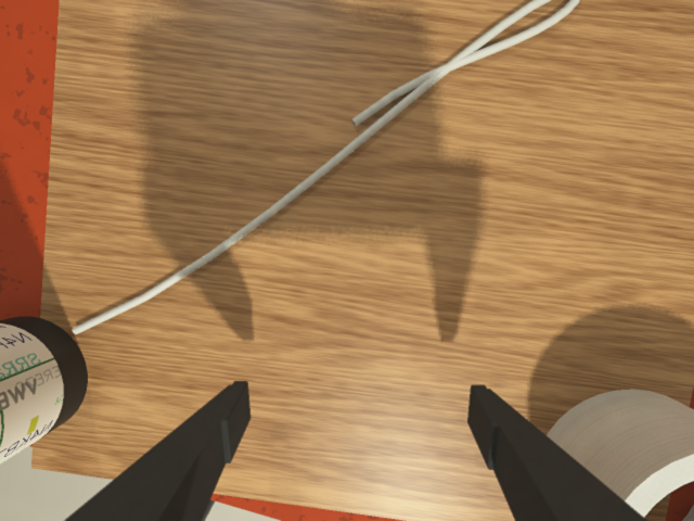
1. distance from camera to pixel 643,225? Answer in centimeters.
16.7 centimeters.
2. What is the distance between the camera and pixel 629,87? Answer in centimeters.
16.2 centimeters.
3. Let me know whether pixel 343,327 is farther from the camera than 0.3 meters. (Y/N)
N.
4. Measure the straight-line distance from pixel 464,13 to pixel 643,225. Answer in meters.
0.136 meters.
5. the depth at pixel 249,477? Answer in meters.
0.181 meters.
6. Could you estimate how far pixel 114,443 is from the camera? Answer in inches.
7.2 inches.
